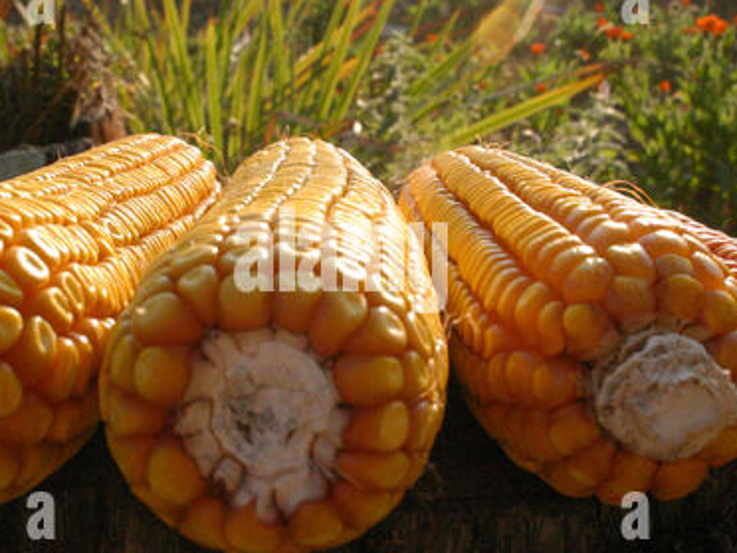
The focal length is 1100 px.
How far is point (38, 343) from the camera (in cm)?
16.7
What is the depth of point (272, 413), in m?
0.16
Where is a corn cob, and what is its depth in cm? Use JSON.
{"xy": [278, 361], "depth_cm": 16.0}
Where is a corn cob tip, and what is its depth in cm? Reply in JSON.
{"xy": [262, 421], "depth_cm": 16.0}
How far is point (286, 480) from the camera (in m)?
0.16
